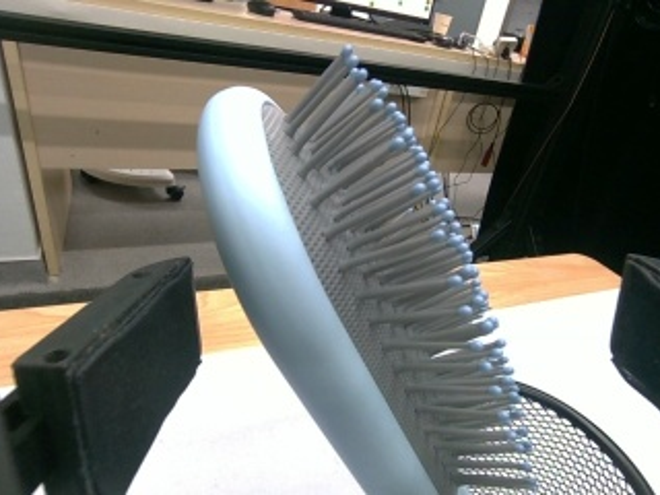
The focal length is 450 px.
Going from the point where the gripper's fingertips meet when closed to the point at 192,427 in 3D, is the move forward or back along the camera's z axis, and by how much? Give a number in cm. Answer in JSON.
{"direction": "forward", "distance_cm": 13.8}

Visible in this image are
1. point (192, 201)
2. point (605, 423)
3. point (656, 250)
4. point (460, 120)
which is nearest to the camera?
point (605, 423)

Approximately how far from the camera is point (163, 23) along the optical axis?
3.376 feet

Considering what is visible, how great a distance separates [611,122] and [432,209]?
1438 mm

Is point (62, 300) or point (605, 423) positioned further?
point (62, 300)

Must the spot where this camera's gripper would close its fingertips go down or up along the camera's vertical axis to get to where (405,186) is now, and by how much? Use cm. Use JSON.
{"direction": "up", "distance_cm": 1.8}

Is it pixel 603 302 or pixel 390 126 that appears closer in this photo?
pixel 390 126

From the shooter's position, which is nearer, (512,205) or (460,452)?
(460,452)

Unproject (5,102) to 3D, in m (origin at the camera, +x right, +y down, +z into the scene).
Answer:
(-0.725, -0.325, 1.041)

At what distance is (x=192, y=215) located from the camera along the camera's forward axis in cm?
171.8

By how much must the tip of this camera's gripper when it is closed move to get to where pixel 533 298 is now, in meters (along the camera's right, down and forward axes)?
(0.191, 0.044, 0.332)

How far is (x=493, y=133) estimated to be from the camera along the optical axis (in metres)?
1.580

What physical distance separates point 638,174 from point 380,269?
1483 millimetres

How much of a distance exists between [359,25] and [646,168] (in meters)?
0.956

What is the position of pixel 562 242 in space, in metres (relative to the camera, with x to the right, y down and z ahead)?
(0.763, -0.017, 1.422)

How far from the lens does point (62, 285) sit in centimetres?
126.6

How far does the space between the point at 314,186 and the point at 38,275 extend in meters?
1.447

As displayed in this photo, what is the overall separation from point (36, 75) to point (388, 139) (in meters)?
1.249

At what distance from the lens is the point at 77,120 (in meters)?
1.138

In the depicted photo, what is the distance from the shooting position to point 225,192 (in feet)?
0.226

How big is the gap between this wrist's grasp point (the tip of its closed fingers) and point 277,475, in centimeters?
17.0

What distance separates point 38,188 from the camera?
3.852 feet

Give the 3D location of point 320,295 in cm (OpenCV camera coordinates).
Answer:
(-0.1, 0.8, 7.0)

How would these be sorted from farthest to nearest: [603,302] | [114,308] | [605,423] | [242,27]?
1. [242,27]
2. [603,302]
3. [605,423]
4. [114,308]

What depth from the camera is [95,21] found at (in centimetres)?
98.2

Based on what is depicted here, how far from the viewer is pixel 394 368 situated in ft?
0.233
